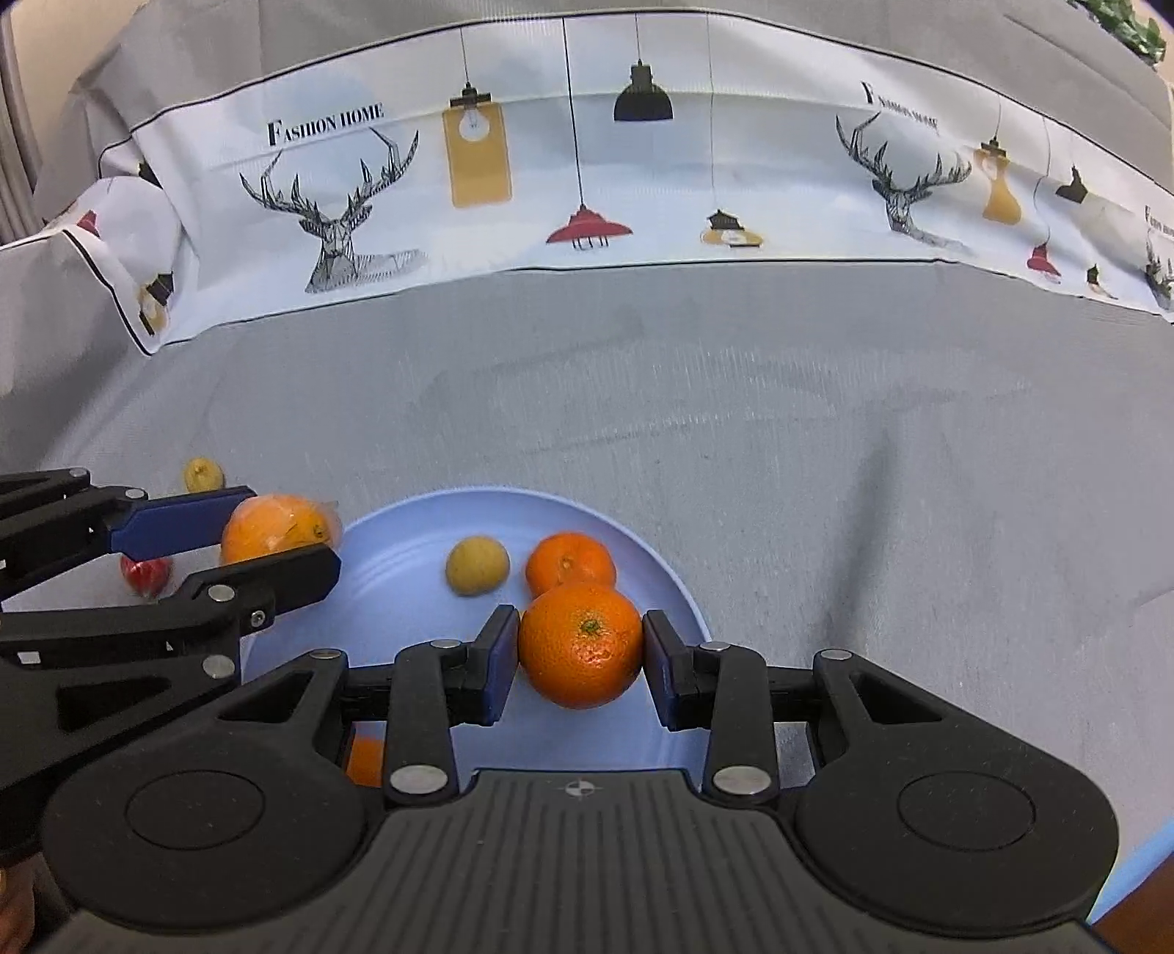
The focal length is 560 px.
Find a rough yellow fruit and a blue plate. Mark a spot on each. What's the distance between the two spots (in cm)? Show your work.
Rough yellow fruit: at (478, 561), depth ≈ 24.1 cm
Blue plate: at (393, 601), depth ≈ 24.8 cm
Offset across the image ≈ 4.8 cm
Depth offset = 24.8 - 24.1 = 0.7 cm
Straight-line distance = √(offset across the image² + depth offset²) = √(4.8² + 0.7²) = 4.9 cm
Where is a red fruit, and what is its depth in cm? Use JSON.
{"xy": [144, 577], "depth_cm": 23.9}
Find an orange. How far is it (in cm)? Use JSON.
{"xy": [580, 641], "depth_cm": 13.1}
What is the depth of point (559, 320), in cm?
39.4
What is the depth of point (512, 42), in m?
0.396
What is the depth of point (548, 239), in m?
0.483
